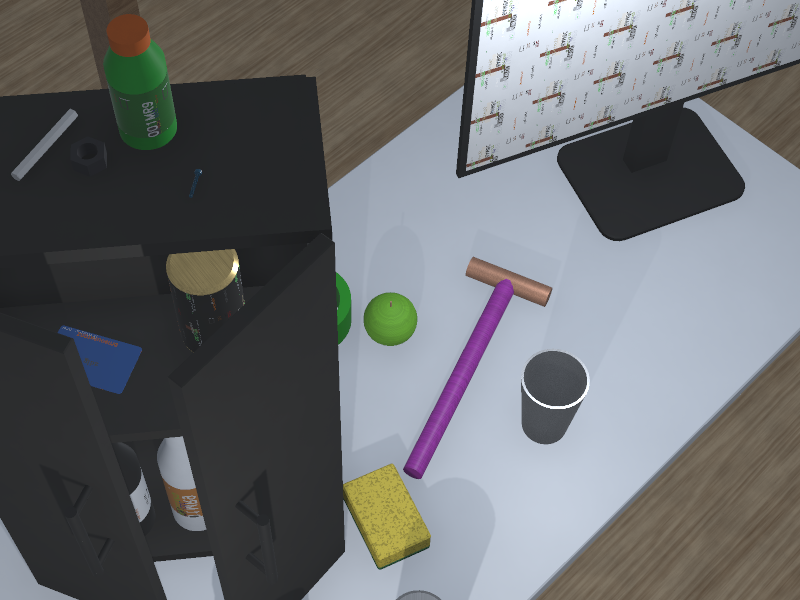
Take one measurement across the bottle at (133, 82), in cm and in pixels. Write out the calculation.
Actual span ≈ 4.5 cm
Endpoints: (108, 87), (167, 76)
Span in the image = sqrt((167 - 108)^2 + (87 - 76)^2) = 60 px
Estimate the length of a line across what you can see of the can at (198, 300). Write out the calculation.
Actual span ≈ 6.3 cm
Endpoints: (174, 304), (242, 294)
Span in the image = sqrt((242 - 174)^2 + (304 - 294)^2) = 69 px
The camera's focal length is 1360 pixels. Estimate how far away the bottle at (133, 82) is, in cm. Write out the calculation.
Distance = focal length * actual span / span in the image = 1360 * 4.5 / 60 = 102.0 cm
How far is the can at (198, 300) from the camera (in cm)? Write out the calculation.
Distance = focal length * actual span / span in the image = 1360 * 6.3 / 69 = 124.2 cm
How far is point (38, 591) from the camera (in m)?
1.53
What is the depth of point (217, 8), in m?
3.26
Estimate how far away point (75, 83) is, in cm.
312.2
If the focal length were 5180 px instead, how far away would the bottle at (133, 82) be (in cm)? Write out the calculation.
Distance = focal length * actual span / span in the image = 5180 * 4.5 / 60 = 388.5 cm
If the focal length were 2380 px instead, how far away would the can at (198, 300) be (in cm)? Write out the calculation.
Distance = focal length * actual span / span in the image = 2380 * 6.3 / 69 = 217.3 cm
